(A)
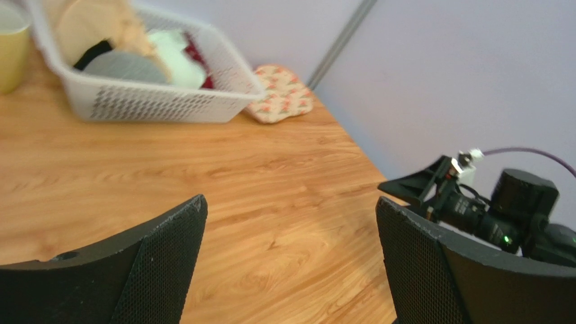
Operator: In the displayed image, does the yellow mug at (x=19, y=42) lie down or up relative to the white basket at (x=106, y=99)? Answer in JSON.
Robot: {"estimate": "up"}
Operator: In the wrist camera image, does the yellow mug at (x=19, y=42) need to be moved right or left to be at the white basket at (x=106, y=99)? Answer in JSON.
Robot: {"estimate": "right"}
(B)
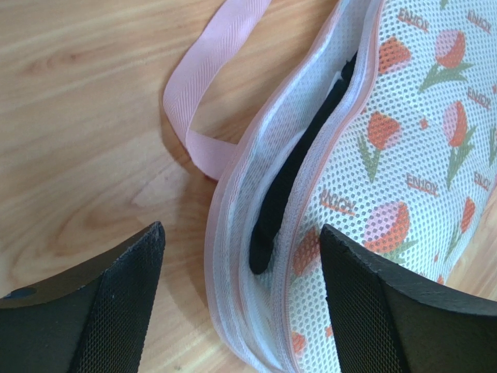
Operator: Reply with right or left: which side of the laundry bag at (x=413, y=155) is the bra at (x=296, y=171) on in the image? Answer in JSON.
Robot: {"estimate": "left"}
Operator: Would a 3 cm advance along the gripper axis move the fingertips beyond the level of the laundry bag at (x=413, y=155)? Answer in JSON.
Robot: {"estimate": false}
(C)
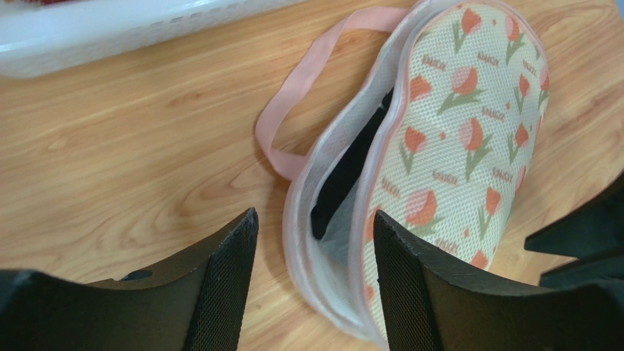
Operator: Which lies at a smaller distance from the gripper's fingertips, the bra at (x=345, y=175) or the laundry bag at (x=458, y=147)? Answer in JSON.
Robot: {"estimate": "bra"}
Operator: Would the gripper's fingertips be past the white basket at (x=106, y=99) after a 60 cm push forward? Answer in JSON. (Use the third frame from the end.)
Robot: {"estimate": true}
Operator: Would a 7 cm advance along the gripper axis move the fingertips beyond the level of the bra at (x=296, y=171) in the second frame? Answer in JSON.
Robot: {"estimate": true}
